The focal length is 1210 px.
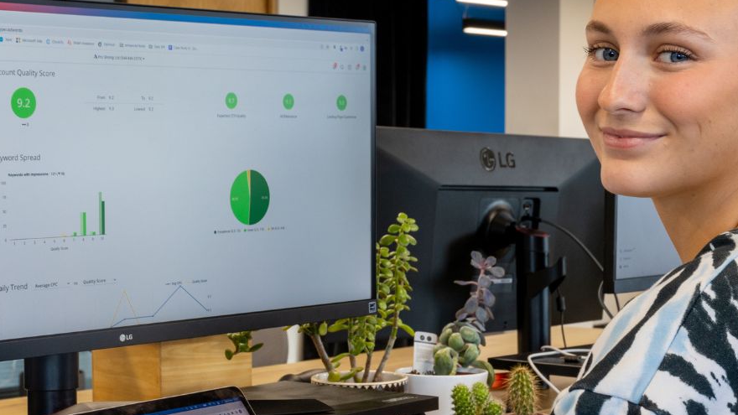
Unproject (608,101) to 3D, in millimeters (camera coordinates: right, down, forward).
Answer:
(196, -87, 995)

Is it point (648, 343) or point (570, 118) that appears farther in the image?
point (570, 118)

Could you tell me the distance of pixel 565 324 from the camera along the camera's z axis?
2602mm

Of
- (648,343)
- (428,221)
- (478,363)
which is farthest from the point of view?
(428,221)

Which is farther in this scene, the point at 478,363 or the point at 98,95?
the point at 478,363

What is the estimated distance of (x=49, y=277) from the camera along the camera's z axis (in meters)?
1.22

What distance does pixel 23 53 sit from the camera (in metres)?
1.20

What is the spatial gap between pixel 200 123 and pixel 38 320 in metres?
0.29

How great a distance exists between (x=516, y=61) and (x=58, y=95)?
24.3 feet

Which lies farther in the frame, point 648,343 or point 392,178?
point 392,178

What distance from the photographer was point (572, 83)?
8.26m

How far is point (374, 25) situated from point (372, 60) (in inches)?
2.1

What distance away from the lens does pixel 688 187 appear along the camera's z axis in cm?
102

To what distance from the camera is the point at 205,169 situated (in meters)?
1.34

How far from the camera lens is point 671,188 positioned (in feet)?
3.33

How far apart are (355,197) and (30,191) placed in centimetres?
45

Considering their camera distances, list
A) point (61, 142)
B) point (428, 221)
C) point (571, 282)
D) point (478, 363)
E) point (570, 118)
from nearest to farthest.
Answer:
point (61, 142) → point (478, 363) → point (428, 221) → point (571, 282) → point (570, 118)

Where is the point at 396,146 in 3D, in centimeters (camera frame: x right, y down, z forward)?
(5, -10, 205)

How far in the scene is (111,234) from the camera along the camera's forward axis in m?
1.26

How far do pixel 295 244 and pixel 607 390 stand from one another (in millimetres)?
686

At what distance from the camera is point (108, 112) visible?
4.13 feet

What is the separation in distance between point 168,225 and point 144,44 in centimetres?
20

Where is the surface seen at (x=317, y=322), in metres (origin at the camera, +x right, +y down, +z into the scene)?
(-0.07, 0.15, 1.54)
